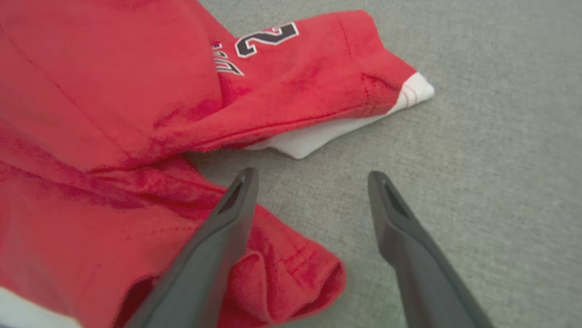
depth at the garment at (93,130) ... 102 millimetres
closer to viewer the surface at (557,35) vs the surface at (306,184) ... the surface at (306,184)
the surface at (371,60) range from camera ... 122 millimetres
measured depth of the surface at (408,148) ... 125 millimetres
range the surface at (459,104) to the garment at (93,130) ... 159 millimetres
